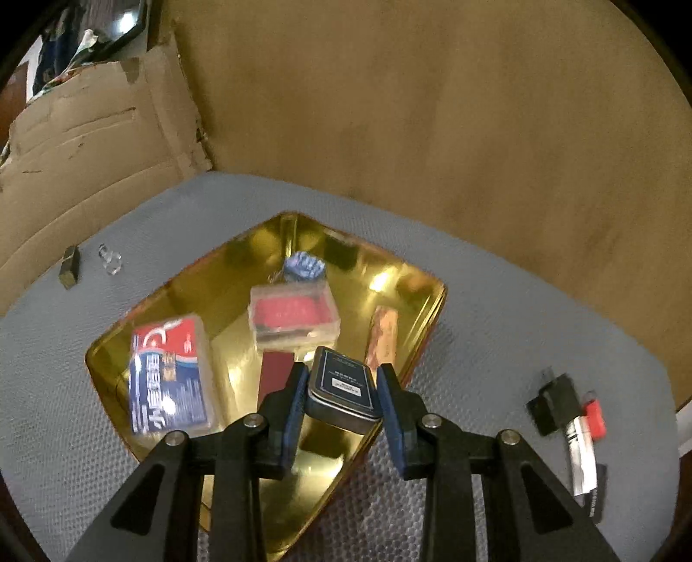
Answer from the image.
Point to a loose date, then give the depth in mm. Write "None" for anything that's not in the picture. None
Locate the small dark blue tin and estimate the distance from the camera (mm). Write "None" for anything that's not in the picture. (x=341, y=391), 106 mm
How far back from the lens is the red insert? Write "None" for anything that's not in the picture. approx. 197 mm
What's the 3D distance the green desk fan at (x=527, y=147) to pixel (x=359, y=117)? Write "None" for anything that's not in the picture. None
